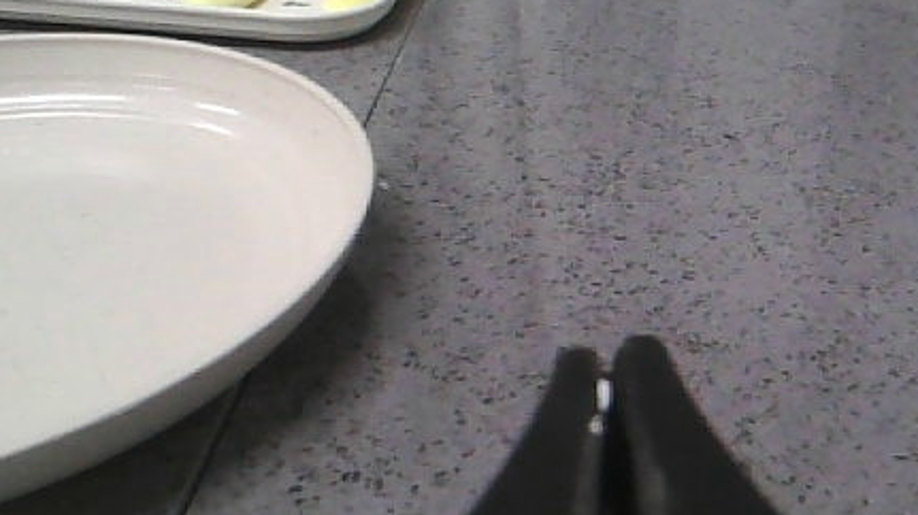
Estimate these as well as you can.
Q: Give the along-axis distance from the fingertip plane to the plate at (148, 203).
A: 171mm
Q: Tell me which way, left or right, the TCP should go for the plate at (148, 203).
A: Left
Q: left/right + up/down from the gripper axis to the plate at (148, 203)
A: Left 131mm, down 50mm
